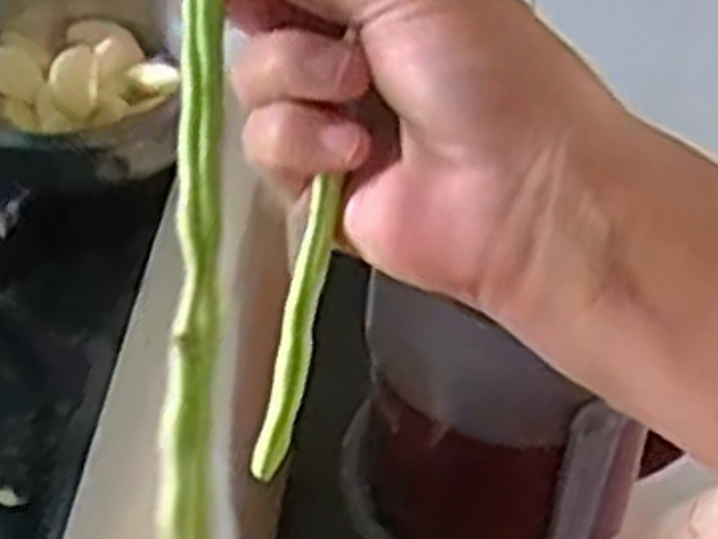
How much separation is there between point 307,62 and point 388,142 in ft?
0.10

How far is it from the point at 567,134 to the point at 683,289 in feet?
0.14

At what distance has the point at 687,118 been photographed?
186.8cm

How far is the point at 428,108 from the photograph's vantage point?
11.29 inches

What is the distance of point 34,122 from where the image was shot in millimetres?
560

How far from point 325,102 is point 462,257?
0.170 feet

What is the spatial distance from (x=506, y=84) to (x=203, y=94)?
0.225ft

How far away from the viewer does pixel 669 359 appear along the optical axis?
28.4 centimetres

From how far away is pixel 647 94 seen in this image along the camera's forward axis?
1862 mm

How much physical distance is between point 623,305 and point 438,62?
0.07 meters

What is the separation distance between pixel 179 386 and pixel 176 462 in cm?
1.7

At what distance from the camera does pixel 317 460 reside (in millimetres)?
894

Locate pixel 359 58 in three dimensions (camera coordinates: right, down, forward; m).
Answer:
(0.000, -0.050, 0.299)

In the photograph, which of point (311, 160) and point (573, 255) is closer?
point (573, 255)

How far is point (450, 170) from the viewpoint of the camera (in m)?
0.29

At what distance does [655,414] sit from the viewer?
294 millimetres

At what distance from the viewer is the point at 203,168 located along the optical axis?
287 millimetres

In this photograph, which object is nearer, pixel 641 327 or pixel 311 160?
pixel 641 327

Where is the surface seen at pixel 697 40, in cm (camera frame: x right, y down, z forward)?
(46.4, -31.5, 175.9)

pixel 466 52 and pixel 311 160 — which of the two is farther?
pixel 311 160

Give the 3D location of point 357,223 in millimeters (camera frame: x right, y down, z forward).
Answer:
(-1, -11, 315)
